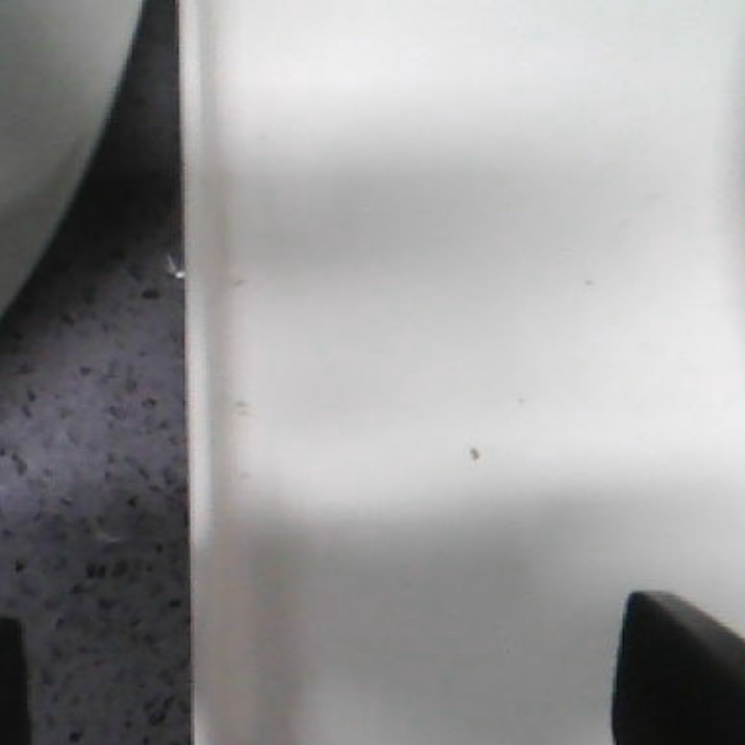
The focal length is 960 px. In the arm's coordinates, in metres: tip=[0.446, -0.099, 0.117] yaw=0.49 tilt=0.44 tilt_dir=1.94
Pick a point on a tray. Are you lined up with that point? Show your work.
Tray: pixel (518, 378)
Spot straight below the gripper: (293, 613)
Error right in the picture ≈ 0.040 m
Error up in the picture ≈ 0.042 m
Picture right, in the arm's axes = (cos(yaw), sin(yaw)) = (cos(0.49), sin(0.49)) = (0.882, 0.471)
Picture up, in the arm's axes = (-sin(yaw), cos(yaw)) = (-0.471, 0.882)
Move = error right · picture right + error up · picture up = 0.040 · (0.882, 0.471) + 0.042 · (-0.471, 0.882) = (0.015, 0.056) m
New position = tip + move = (0.446, -0.099) + (0.015, 0.056) = (0.461, -0.043) m
Length of the move = √(0.015² + 0.056²) = 0.058 m
Lined up (within 0.02 m)? 0.058 ≥ 0.02, so no
